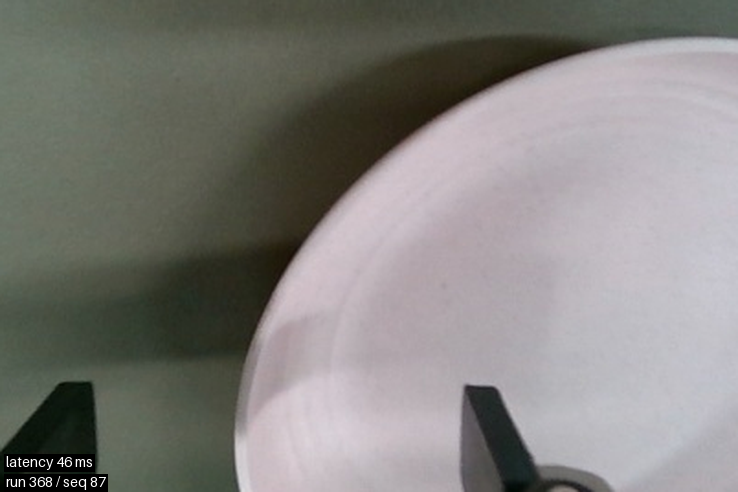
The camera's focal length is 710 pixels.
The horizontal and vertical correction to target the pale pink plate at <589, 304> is 3.3 in right and 0.8 in up.
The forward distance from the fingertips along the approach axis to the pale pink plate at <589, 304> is 1.3 in.
